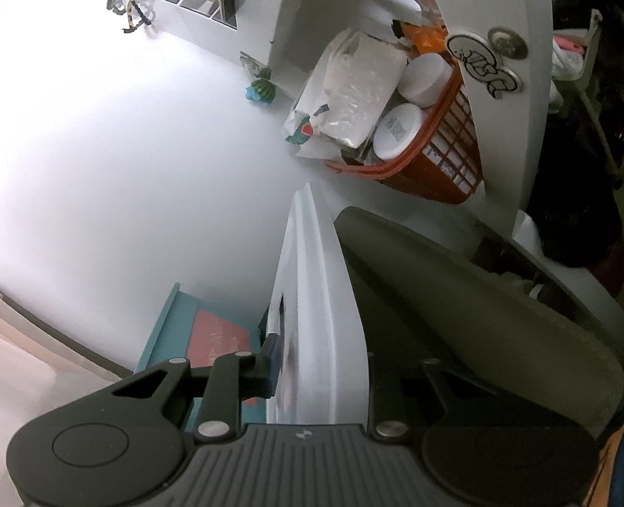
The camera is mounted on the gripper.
Query: Which sits in front relative to the camera, the surface at x=443, y=27 or the surface at x=488, y=334? Tell me briefly.
Result: The closer one is the surface at x=488, y=334.
Query: how much deeper in the frame is the surface at x=131, y=306 than the teal bin at x=166, y=331
Use cm. Tell me briefly.
Result: 19.4 centimeters more distance.
Query: Report the depth value at the surface at x=356, y=114. Use cm. Tell me briefly.
Result: Estimated at 20.8 centimeters.
Query: Which one's nearer, the surface at x=96, y=91 or the surface at x=513, y=202? Tell me briefly.
Result: The surface at x=513, y=202, it seems.
